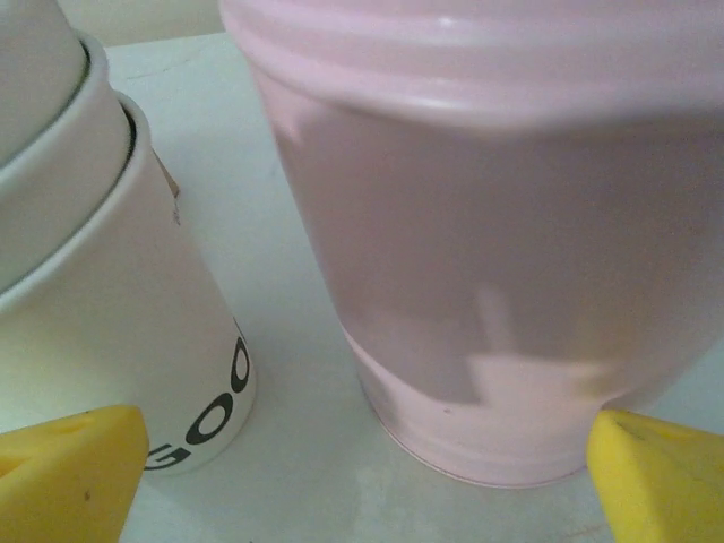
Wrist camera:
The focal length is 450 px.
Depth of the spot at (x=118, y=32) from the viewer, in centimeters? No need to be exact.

42 centimeters, roughly.

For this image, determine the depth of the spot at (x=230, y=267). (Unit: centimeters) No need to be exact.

The spot at (x=230, y=267) sits about 22 centimeters away.

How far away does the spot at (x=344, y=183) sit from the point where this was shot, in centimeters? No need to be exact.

It's 6 centimeters away.

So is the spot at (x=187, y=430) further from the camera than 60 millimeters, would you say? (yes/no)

yes

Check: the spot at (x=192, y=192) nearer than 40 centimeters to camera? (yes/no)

yes

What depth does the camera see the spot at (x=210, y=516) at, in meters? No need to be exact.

0.15 meters or so.

